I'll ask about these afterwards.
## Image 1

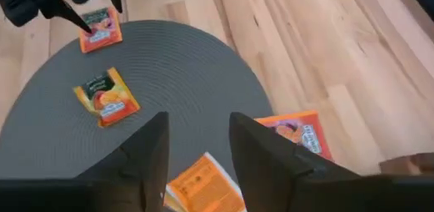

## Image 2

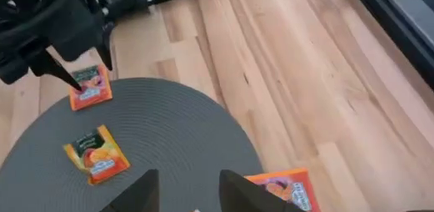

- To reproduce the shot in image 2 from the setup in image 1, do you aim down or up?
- up
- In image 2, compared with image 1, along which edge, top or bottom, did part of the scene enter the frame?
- top
